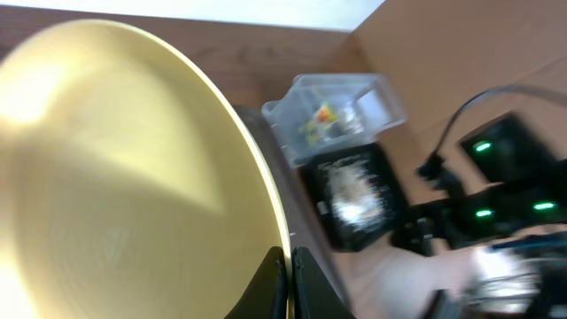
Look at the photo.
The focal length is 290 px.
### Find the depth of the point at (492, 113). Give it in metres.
It's 0.757 metres away.

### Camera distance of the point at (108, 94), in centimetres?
Depth: 13.3 centimetres.

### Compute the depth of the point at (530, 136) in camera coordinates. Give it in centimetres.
Estimated at 29.3 centimetres.

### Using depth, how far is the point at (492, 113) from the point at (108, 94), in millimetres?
It comes to 892 millimetres.

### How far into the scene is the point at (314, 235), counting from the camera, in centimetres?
I'd estimate 49.9 centimetres.

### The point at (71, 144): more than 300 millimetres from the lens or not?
No.

